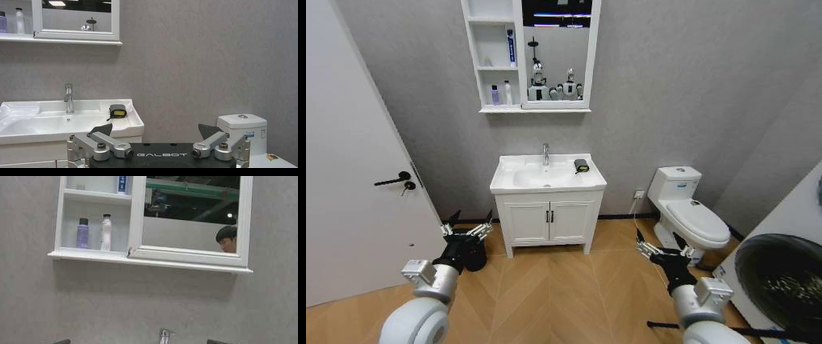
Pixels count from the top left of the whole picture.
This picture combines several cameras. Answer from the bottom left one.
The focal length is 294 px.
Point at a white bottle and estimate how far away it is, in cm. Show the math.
Position in the image: (105, 231)
Edge pixels: (105, 250), (107, 214)
Apparent size = sqrt((107 - 105)^2 + (250 - 214)^2) = 36 px
Physical size: about 14.2 cm
Distance = focal length * physical size / apparent size = 294 * 14.2 / 36 = 116.0 cm
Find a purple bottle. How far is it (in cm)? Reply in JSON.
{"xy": [81, 233], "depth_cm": 112.0}
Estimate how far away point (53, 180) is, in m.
1.197
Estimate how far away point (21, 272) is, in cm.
117.9
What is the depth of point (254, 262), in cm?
128.2
